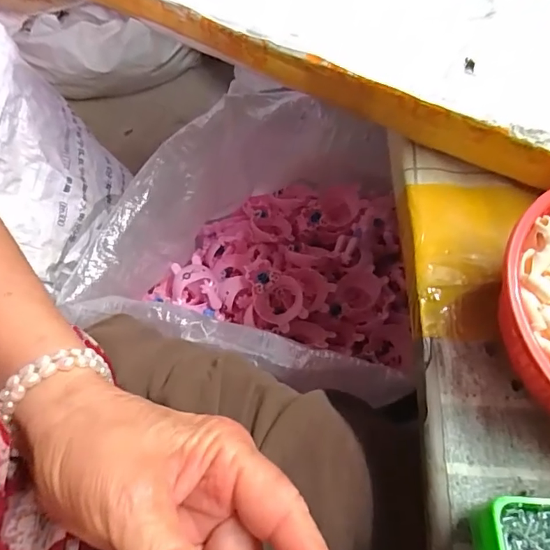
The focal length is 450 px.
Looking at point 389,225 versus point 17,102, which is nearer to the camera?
point 17,102

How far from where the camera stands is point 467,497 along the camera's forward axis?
0.654ft

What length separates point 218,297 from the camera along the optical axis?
578 millimetres

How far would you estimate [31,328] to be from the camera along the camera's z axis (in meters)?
0.22

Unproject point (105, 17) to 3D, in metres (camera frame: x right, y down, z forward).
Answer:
(-0.445, -0.674, 1.192)

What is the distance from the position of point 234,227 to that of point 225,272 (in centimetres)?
8.6

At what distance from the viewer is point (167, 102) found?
1.29m

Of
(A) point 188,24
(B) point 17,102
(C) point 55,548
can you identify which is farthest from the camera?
(B) point 17,102

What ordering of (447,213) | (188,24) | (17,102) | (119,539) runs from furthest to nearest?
(17,102) > (188,24) > (447,213) > (119,539)

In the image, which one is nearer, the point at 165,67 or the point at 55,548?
the point at 55,548

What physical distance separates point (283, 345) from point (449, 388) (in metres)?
0.20

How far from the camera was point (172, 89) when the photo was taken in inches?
51.27

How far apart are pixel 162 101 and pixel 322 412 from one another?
3.951ft

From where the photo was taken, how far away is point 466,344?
229 millimetres

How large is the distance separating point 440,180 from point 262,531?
0.22 meters

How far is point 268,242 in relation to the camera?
66.4cm

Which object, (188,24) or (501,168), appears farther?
(188,24)

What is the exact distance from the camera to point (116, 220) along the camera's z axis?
1.577ft

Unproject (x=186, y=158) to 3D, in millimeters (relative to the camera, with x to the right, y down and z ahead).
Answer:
(-102, -133, 521)

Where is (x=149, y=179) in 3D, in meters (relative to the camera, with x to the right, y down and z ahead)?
(-0.138, -0.105, 0.503)

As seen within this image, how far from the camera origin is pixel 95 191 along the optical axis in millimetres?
553

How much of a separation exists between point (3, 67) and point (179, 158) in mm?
192

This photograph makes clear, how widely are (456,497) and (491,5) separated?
320 mm
